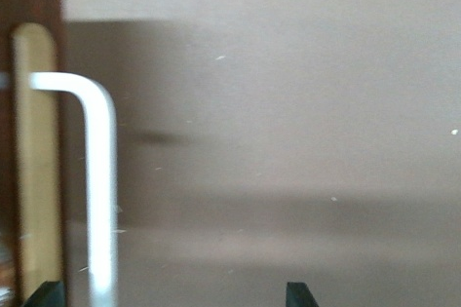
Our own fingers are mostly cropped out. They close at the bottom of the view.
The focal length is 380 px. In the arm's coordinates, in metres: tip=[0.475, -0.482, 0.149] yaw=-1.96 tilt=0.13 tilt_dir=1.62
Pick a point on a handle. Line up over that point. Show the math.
Handle: at (96, 105)
Going straight down, the gripper lands at: (208, 202)
Gap right in the image ≈ -0.035 m
Gap up in the image ≈ 0.084 m
Image right, in the arm's axes = (cos(yaw), sin(yaw)) = (cos(-1.96), sin(-1.96)) = (-0.379, -0.925)
Image up, in the arm's axes = (-sin(yaw), cos(yaw)) = (0.925, -0.379)
Move = gap right × image right + gap up × image up = -0.035 × (-0.379, -0.925) + 0.084 × (0.925, -0.379) = (0.091, 0.001) m
Target = tip + move = (0.475, -0.482) + (0.091, 0.001) = (0.566, -0.481) m
Length of the move = √(0.091² + 0.001²) = 0.091 m
Lined up to begin with (within 0.02 m)? 0.091 ≥ 0.02, so no
